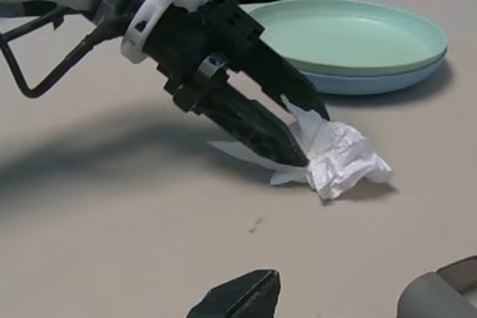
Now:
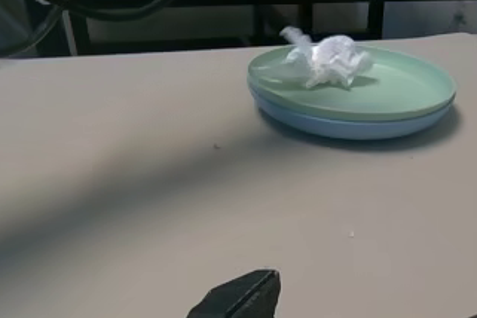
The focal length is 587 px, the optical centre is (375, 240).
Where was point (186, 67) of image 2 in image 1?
hidden
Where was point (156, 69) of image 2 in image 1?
hidden
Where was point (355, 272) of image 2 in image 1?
[348, 221]
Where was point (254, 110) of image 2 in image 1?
hidden
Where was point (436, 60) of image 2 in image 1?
[429, 15]
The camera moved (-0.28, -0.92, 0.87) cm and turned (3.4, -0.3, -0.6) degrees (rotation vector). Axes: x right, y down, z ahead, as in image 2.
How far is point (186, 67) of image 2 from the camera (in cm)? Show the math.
Same point in image 1: hidden, so can't triangulate
Depth by eye ≈ 58.2 cm
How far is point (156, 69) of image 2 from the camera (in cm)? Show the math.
Same point in image 1: hidden, so can't triangulate
Depth by eye ≈ 56.9 cm
